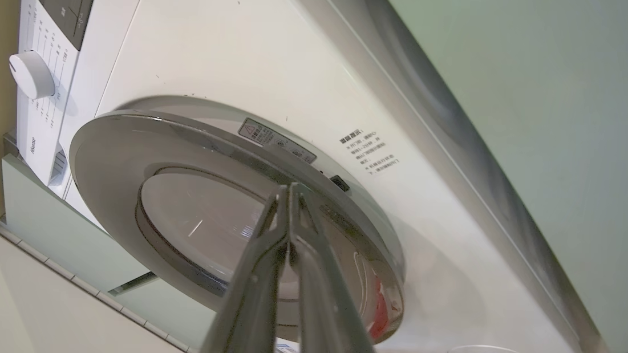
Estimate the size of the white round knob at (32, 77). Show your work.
Physical size ≈ 5.4 cm
Edges: (24, 51), (40, 98)
Size in the image = √((40 - 24)² + (98 - 51)²) = 50 px
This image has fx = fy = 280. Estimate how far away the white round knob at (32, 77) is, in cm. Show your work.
Depth = focal length × physical size / size in the image = 280 × 5.4 / 50 = 30.2 cm
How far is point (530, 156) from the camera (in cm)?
20.8
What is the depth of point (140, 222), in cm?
44.5
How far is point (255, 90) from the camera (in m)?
0.229
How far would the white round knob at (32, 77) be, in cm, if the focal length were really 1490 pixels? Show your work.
Depth = focal length × physical size / size in the image = 1490 × 5.4 / 50 = 160.9 cm
